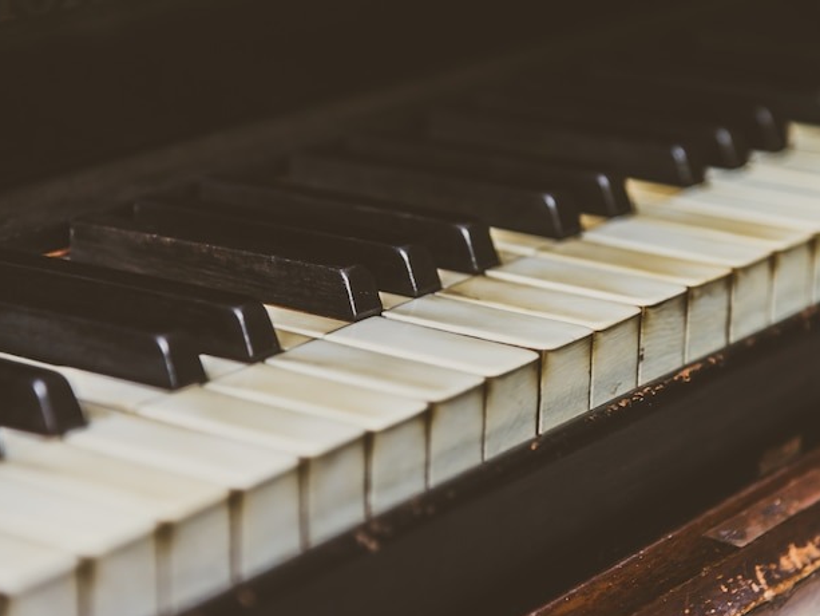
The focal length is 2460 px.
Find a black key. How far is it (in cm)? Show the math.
Location: (229, 261)
Edge pixels: (71, 229), (379, 296)
Span in pixels = sqrt((379 - 71)^2 + (296 - 229)^2) = 315 px
Real span: about 8.2 cm
Depth = focal length * real span / span in pixels = 2460 * 8.2 / 315 = 64.0 cm
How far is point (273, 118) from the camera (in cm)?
74.8
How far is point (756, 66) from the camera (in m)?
0.879
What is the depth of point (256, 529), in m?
0.530
